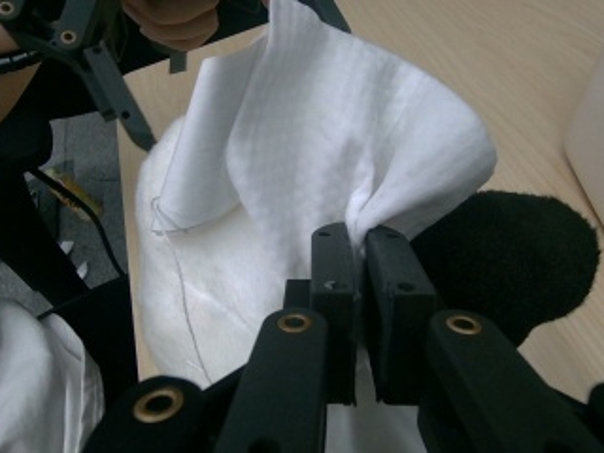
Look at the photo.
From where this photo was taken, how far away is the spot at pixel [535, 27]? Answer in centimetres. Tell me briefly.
Maybe 43.4 centimeters.

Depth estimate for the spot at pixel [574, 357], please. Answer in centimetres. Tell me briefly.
Somewhere near 25.6 centimeters.

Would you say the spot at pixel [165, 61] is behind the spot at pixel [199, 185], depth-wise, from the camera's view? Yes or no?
Yes.

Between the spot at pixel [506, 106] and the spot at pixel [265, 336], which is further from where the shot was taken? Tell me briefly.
The farther one is the spot at pixel [506, 106].

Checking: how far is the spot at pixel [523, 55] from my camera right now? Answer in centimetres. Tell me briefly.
I'd estimate 41.4 centimeters.

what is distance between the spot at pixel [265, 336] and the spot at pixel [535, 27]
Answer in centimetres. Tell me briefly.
approx 50.7 centimeters

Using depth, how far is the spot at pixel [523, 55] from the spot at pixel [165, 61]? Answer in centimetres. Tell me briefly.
Approximately 42.0 centimeters.

